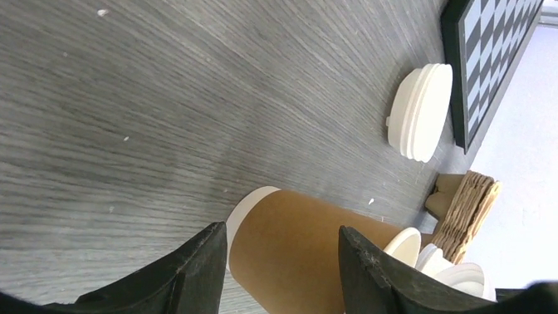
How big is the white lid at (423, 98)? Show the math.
True size ≈ 8.4 cm
Endpoints: (404, 155), (435, 64)
Size in pixels = √((435 - 404)² + (155 - 64)²) = 96 px
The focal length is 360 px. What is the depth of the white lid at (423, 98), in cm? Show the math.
Depth = focal length · true size / size in pixels = 360 · 8.4 / 96 = 31.5 cm
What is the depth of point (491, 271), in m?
0.782
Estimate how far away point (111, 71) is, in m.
0.127
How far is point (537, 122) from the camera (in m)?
0.779
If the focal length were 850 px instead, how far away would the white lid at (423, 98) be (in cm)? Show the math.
Depth = focal length · true size / size in pixels = 850 · 8.4 / 96 = 74.4 cm
